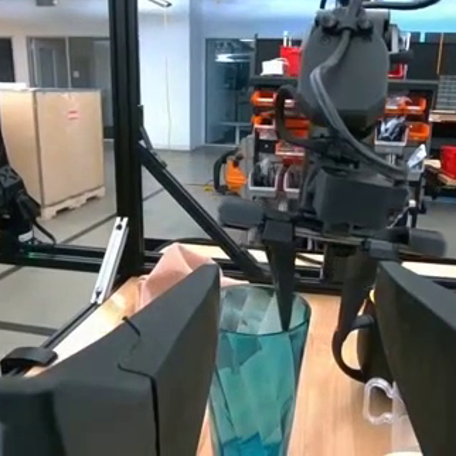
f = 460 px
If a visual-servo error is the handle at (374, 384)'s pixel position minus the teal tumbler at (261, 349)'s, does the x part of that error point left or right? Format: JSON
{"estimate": "right"}
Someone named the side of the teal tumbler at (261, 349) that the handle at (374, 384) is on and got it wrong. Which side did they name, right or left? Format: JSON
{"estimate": "left"}
